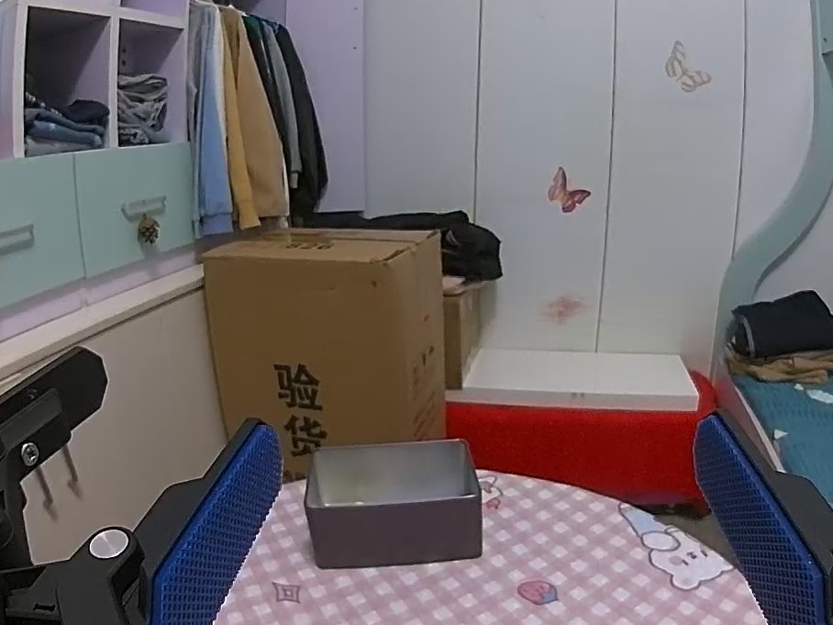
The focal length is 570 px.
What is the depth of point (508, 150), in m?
1.659
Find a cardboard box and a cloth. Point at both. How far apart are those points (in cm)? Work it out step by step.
Cardboard box: at (463, 307), depth ~ 150.0 cm
Cloth: at (790, 324), depth ~ 139.7 cm
Offset in the image plane ~ 89.8 cm
Depth offset = 150.0 - 139.7 = 10.3 cm
Total distance = sqrt(offset in the image plane**2 + depth offset**2) = sqrt(89.8**2 + 10.3**2) = 90.4 cm
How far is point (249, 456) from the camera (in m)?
0.100
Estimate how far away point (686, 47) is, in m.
1.501
